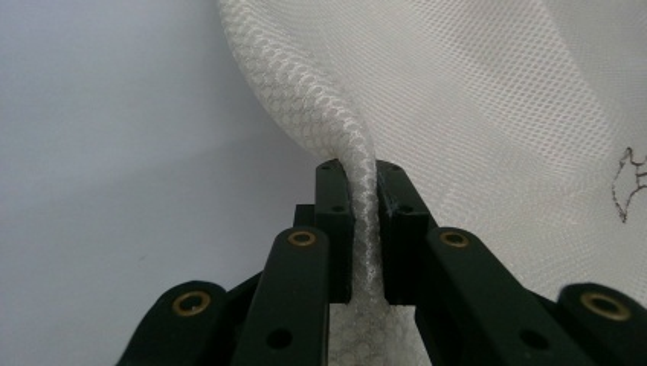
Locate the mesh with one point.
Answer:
(458,115)

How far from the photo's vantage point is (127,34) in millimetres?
171

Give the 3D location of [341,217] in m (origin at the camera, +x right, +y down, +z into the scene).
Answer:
(0.004, 0.008, 0.080)

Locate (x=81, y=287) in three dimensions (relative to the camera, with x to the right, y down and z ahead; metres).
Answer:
(-0.096, 0.041, 0.130)

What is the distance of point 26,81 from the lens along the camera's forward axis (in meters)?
0.148

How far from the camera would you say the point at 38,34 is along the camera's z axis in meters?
0.156

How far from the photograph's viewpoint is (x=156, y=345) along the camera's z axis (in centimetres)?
5.2

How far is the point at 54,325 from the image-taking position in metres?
0.124

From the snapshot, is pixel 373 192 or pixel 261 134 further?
pixel 261 134

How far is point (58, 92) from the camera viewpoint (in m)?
0.151

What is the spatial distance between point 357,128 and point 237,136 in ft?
0.283

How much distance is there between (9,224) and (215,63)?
117mm

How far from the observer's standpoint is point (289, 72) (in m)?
0.114

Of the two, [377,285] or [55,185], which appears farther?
[55,185]

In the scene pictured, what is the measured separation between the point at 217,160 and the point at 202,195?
0.019 m

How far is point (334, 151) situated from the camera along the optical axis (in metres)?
0.114

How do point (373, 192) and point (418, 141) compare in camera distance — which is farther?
point (418, 141)

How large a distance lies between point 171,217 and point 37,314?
0.189ft
